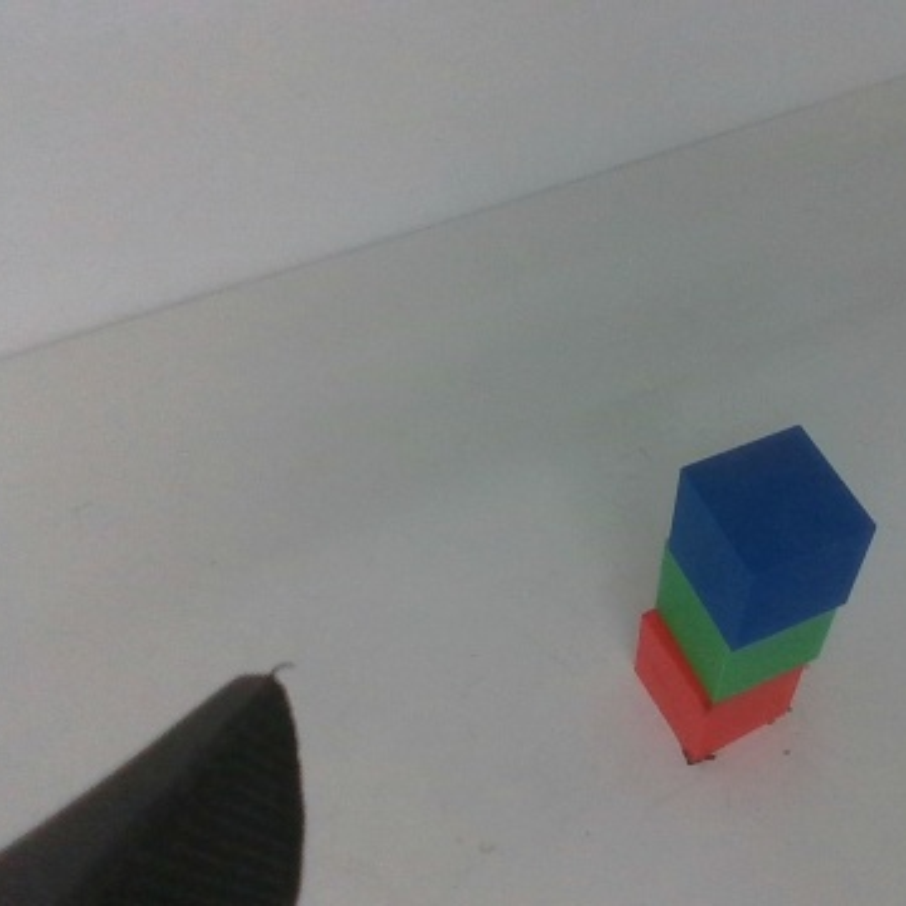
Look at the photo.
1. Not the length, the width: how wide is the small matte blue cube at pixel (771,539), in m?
0.067
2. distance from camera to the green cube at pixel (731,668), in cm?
42.9
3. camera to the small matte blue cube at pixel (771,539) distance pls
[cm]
38.4
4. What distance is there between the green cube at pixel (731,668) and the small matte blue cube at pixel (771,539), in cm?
6.9
